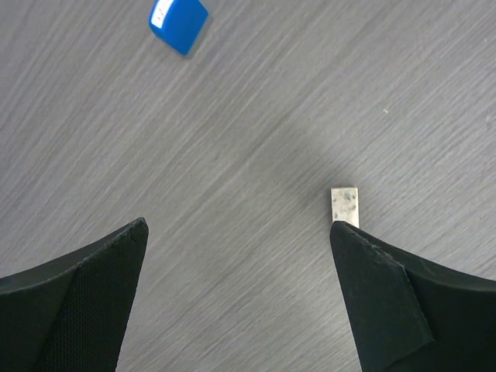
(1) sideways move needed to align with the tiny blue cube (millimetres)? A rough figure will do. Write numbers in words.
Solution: left fifty-two millimetres
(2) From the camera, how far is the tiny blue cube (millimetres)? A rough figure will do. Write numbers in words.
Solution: two hundred thirty-seven millimetres
